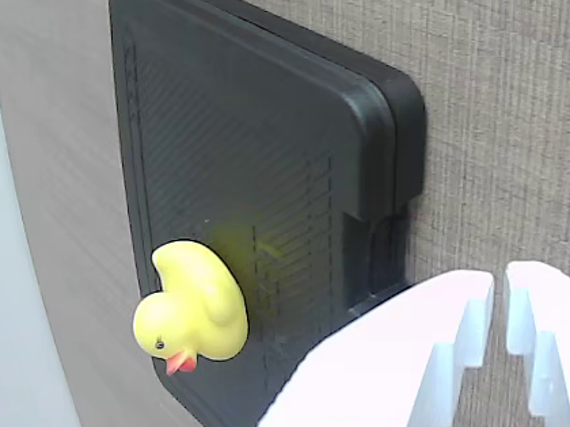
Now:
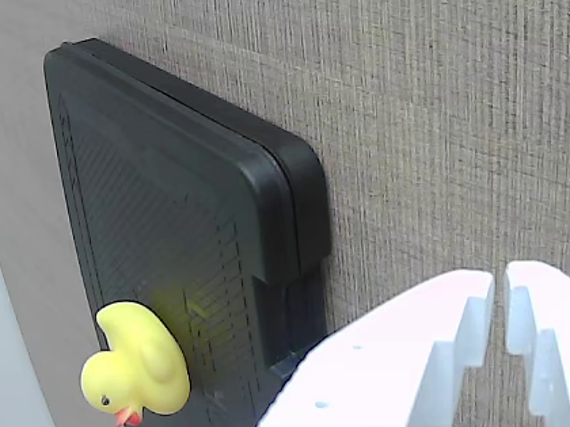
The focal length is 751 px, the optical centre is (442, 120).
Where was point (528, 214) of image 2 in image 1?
out of view
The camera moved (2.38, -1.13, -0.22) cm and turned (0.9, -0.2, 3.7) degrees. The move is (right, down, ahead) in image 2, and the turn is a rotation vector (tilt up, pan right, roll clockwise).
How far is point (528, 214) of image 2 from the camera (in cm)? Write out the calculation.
Same point in image 1: out of view, so can't triangulate
Depth ≈ 13.7 cm
